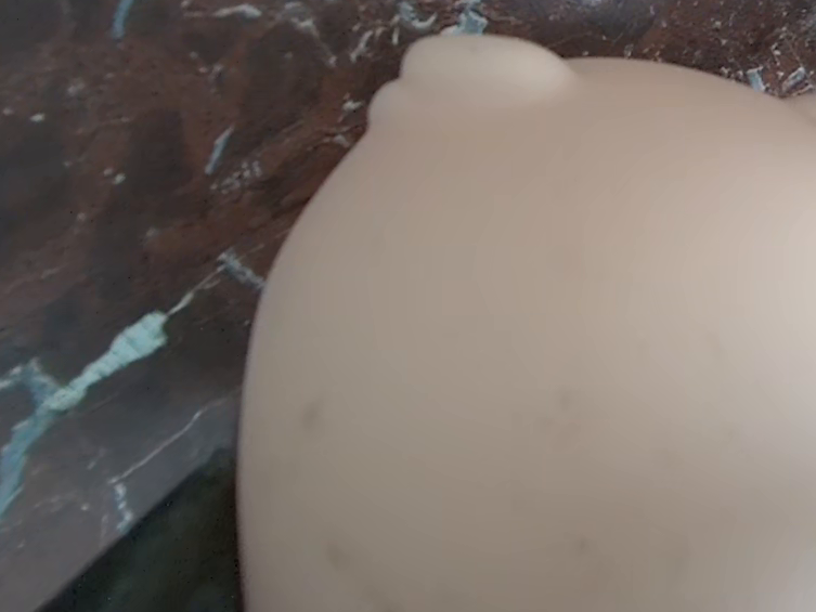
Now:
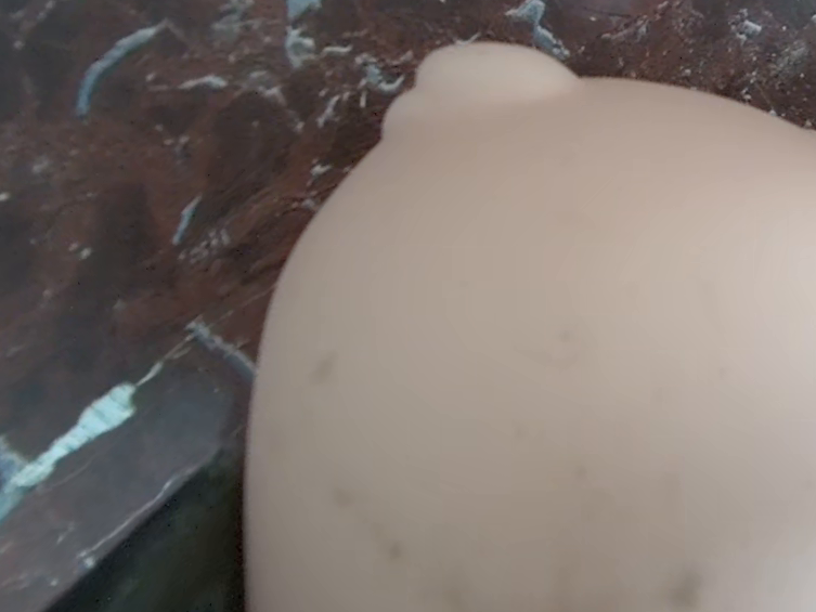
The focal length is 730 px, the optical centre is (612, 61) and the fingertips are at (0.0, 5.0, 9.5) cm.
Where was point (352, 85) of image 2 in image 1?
[385, 21]
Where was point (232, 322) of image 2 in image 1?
[263, 255]
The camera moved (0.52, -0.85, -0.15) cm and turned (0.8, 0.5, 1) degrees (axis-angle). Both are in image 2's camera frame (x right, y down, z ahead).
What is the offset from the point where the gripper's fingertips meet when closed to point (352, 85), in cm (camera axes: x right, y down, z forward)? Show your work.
Same point in image 1: (385, 21)
Lens distortion: small, but non-square pixels can throw off triangulation
Estimated depth: about 13.8 cm
Right of the camera = (x - centre x) * depth / focal length = (352 - 612) * 13.8 / 730 = -4.9 cm
Down from the camera = (y - centre y) * depth / focal length = (85 - 61) * 13.8 / 730 = 0.5 cm
Offset = (right, down, depth) - fingertips = (-4.9, 0.5, 13.8) - (0.0, 5.0, 9.5) = (-4.9, -4.5, 4.3) cm
Would closing now pinch that exact spot? no
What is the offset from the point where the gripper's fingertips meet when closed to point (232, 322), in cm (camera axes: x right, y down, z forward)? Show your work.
Same point in image 1: (263, 255)
Lens distortion: small, but non-square pixels can throw off triangulation
Estimated depth: about 13.4 cm
Right of the camera: about -7.0 cm
Down from the camera: about 4.5 cm
Offset = (right, down, depth) - fingertips = (-7.0, 4.5, 13.4) - (0.0, 5.0, 9.5) = (-7.0, -0.5, 3.9) cm
Would closing now pinch that exact spot? no
